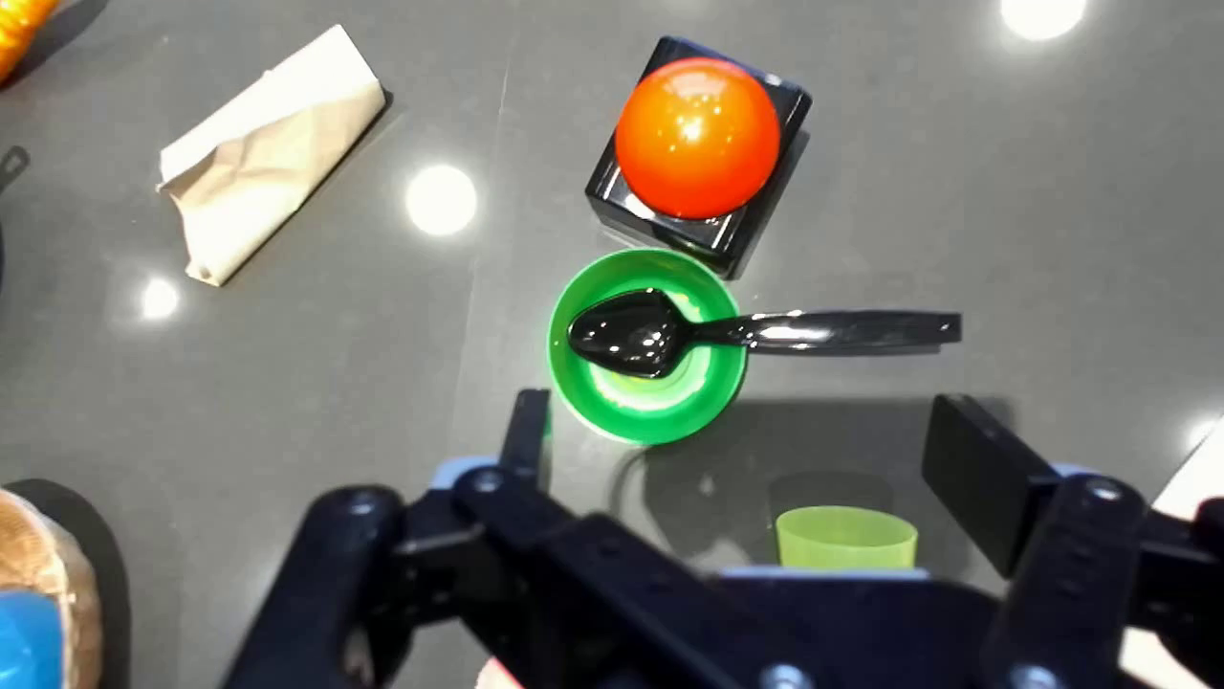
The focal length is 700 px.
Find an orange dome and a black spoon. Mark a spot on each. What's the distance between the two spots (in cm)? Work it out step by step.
Orange dome: pixel (698, 140), depth ≈ 36.1 cm
Black spoon: pixel (841, 330), depth ≈ 42.0 cm
Gap in the image plane ≈ 13.4 cm
Depth gap = 42.0 − 36.1 = 5.9 cm
Distance = √(gap in the image plane² + depth gap²) = √(13.4² + 5.9²) = 14.6 cm
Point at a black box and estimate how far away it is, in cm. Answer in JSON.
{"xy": [708, 234], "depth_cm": 40.3}
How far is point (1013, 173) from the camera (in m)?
0.453
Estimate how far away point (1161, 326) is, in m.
0.438
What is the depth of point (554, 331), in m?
0.431
